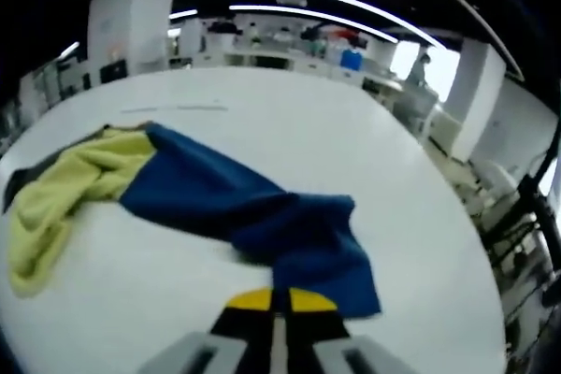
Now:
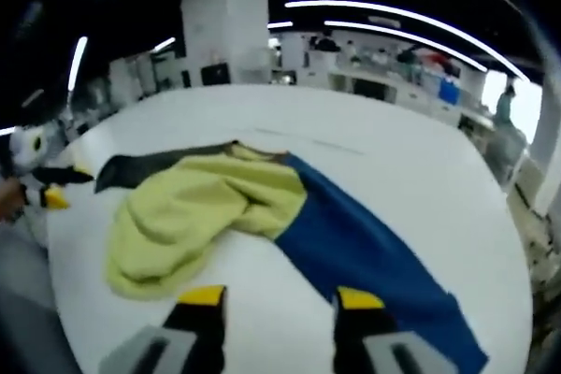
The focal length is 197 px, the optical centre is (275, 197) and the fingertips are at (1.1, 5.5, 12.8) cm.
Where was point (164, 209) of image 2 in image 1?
[34, 198]
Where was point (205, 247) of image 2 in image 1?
[62, 221]
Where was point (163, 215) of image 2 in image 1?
[33, 204]
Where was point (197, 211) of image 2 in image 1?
[56, 191]
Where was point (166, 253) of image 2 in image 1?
[34, 236]
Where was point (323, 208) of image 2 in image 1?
[174, 162]
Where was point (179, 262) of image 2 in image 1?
[43, 241]
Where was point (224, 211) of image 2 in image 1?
[78, 185]
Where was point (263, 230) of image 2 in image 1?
[109, 192]
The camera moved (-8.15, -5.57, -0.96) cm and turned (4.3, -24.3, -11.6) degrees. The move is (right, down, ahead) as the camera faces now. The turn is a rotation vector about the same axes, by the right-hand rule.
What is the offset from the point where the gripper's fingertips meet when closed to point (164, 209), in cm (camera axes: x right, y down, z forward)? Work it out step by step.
Match in image 1: (34, 198)
Lens distortion: too large to triangulate
Estimated depth ≈ 20.6 cm
Right of the camera ≈ -13.2 cm
Down from the camera ≈ 1.4 cm
Offset = (right, down, depth) - fingertips = (-13.2, 1.4, 20.6) - (1.1, 5.5, 12.8) = (-14.3, -4.1, 7.8) cm
Between the fingers? no
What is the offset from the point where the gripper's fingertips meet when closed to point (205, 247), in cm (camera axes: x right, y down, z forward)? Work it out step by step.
Match in image 1: (62, 221)
Lens distortion: too large to triangulate
Estimated depth ≈ 21.2 cm
Right of the camera ≈ -8.1 cm
Down from the camera ≈ 5.8 cm
Offset = (right, down, depth) - fingertips = (-8.1, 5.8, 21.2) - (1.1, 5.5, 12.8) = (-9.2, 0.3, 8.4) cm
Between the fingers? no
